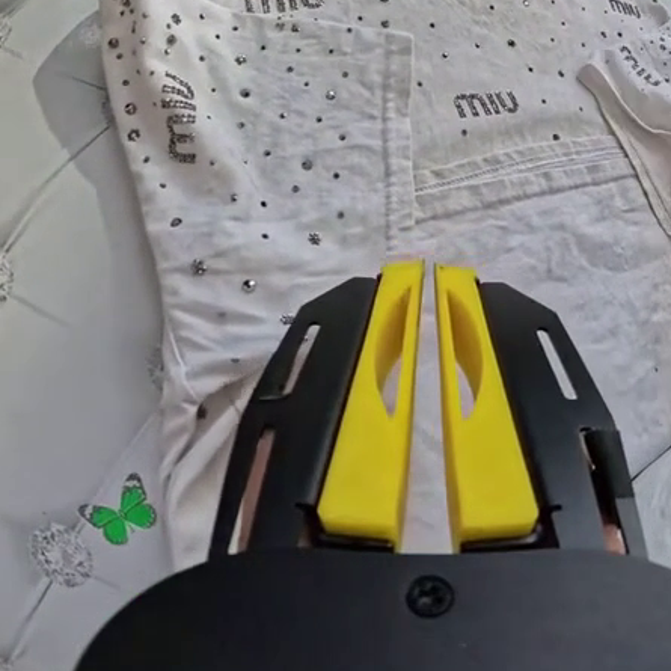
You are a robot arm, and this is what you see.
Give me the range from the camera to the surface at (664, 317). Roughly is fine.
Looks like 28 centimeters.
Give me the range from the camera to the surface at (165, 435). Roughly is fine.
Looks like 22 centimeters.
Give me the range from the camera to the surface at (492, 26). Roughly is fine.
Looks like 26 centimeters.
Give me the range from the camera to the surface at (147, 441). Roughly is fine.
Looks like 23 centimeters.
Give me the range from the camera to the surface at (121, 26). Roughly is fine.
Looks like 20 centimeters.
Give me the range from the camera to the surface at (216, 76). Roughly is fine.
Looks like 23 centimeters.
